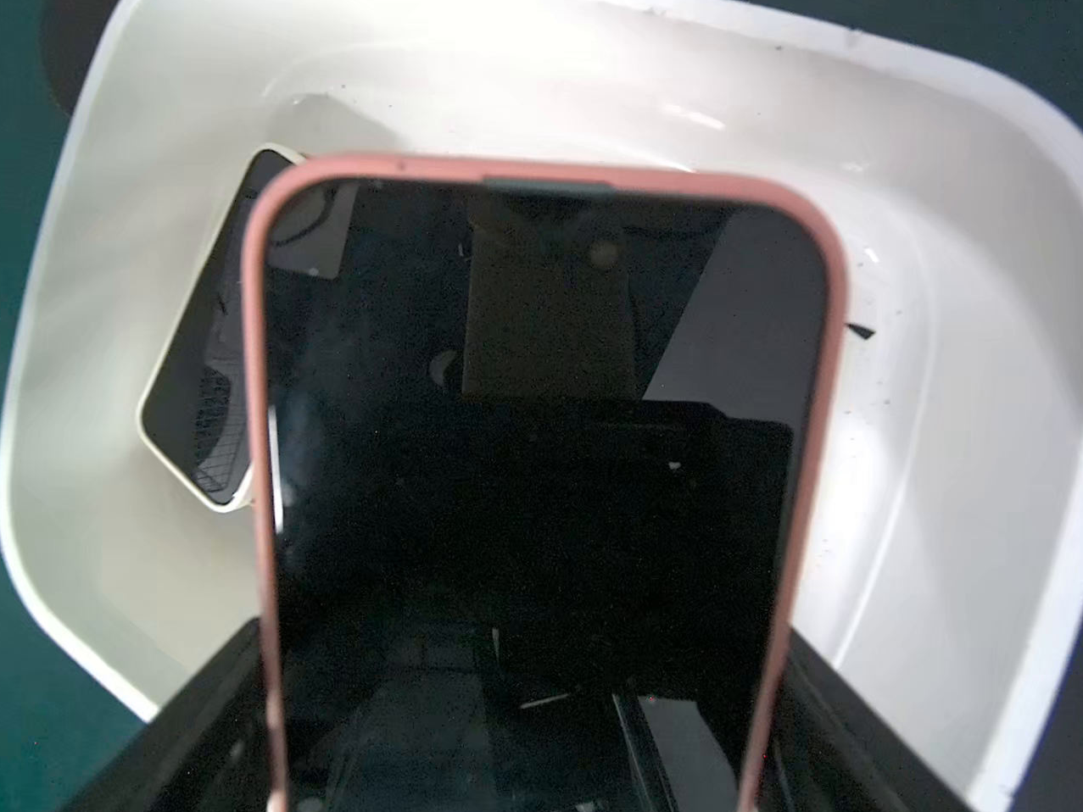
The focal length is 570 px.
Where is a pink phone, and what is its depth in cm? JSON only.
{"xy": [491, 336], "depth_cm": 7.2}
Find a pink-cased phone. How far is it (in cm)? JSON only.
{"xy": [338, 167], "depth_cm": 6.9}
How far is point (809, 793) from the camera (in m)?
0.076
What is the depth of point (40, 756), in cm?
34.3
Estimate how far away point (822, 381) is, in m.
0.073
